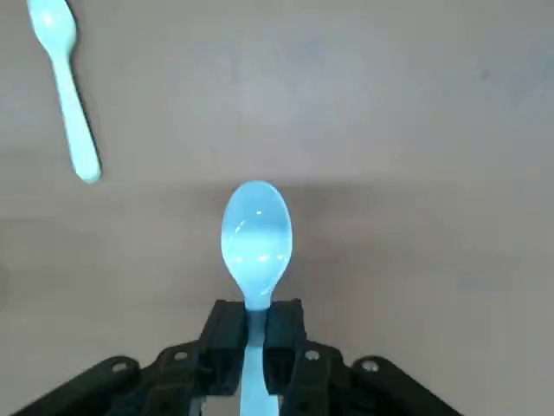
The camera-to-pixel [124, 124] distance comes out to 288 mm.
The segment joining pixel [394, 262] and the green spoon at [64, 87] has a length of 327 mm.
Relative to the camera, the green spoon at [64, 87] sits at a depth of 278 mm.
